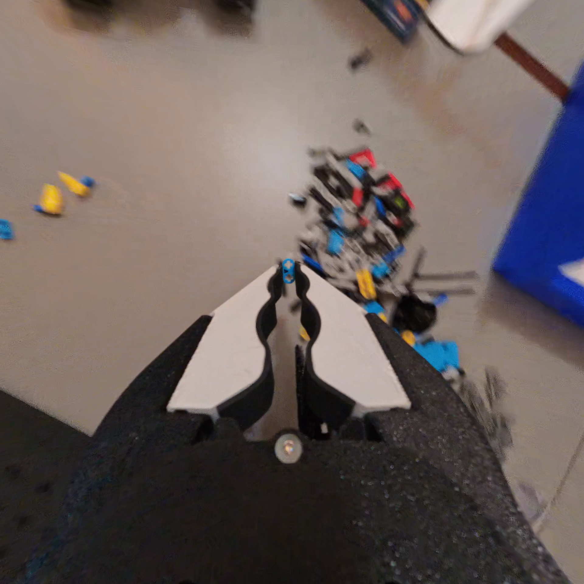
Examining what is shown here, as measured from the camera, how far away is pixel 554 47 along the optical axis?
10.15 inches

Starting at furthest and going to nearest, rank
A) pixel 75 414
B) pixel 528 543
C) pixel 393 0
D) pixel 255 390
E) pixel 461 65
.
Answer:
pixel 461 65
pixel 393 0
pixel 75 414
pixel 255 390
pixel 528 543

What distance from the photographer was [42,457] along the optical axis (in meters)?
0.17

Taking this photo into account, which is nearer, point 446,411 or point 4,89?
point 446,411

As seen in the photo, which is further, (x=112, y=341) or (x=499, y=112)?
(x=499, y=112)

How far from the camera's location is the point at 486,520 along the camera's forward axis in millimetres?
42

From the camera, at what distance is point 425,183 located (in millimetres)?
232

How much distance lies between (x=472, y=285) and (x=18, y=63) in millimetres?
420

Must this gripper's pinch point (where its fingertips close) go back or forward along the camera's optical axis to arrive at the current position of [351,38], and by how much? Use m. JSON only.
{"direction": "forward", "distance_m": 0.075}

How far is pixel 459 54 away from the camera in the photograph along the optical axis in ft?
0.79

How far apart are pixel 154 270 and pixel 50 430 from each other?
0.434 feet

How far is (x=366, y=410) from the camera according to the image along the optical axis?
0.06 m

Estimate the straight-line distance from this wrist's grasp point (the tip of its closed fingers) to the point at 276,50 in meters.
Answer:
0.21

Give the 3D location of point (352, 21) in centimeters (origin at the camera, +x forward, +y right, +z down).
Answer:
(22.8, 5.6, -25.2)

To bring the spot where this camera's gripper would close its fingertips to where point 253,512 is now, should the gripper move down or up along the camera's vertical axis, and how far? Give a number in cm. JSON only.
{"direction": "down", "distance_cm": 5.4}

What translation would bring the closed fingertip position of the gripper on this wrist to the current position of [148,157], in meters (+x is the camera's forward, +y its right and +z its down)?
(0.047, -0.116, -0.094)

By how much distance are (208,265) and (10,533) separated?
0.22 m

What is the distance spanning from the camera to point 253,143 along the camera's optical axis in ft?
0.69

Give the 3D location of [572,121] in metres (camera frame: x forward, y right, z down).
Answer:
(0.231, 0.265, -0.161)

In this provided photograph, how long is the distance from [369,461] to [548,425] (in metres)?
0.32

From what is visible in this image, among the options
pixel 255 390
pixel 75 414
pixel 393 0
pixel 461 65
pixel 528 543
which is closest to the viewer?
pixel 528 543

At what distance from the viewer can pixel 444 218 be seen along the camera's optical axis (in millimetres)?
233

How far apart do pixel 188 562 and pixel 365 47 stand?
342mm

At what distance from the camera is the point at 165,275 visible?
19.7 cm

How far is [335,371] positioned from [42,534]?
0.788ft

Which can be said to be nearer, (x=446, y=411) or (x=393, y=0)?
(x=446, y=411)

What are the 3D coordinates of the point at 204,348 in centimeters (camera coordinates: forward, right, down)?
(8.0, -2.9, 1.9)
